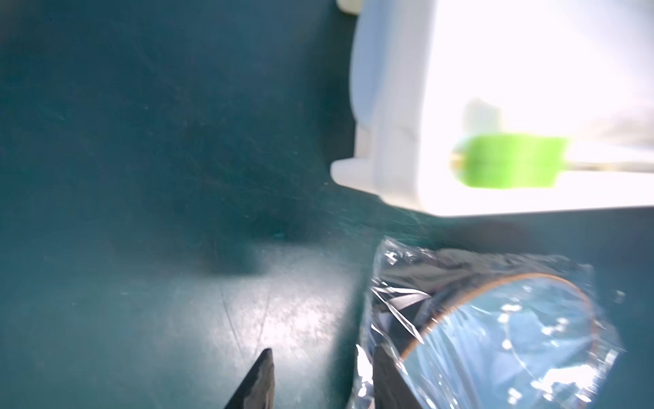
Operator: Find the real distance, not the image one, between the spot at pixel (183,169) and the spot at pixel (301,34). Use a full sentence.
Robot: A string stretched from the spot at pixel (183,169) to the spot at pixel (301,34) would measure 8.0 centimetres.
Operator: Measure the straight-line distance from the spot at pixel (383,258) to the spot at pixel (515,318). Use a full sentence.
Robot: The straight-line distance between the spot at pixel (383,258) and the spot at pixel (515,318) is 9.5 centimetres.
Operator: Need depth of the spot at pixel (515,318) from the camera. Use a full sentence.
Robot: The spot at pixel (515,318) is at a depth of 14.9 centimetres.
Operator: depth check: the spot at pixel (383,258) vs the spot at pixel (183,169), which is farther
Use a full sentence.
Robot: In terms of distance to the camera, between the spot at pixel (383,258) and the spot at pixel (183,169) the larger belongs to the spot at pixel (383,258).
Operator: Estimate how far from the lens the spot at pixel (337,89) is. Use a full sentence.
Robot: The camera sees the spot at pixel (337,89) at a depth of 11.6 centimetres.
